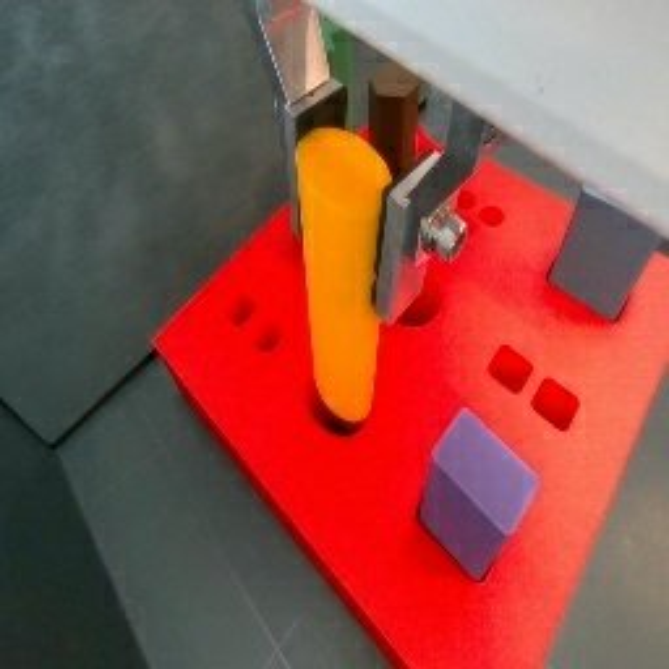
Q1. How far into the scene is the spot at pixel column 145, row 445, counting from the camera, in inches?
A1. 10.7

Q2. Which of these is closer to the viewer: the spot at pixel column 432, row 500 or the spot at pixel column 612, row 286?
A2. spot at pixel column 432, row 500

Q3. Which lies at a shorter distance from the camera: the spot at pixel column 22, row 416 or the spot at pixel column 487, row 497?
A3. spot at pixel column 487, row 497

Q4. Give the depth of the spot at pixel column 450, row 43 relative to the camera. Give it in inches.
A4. 2.8

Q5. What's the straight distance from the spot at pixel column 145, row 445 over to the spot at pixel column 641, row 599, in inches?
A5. 11.5

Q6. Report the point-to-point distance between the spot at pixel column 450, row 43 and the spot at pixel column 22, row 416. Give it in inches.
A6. 12.0

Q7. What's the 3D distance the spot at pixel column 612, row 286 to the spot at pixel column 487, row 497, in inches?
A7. 5.4

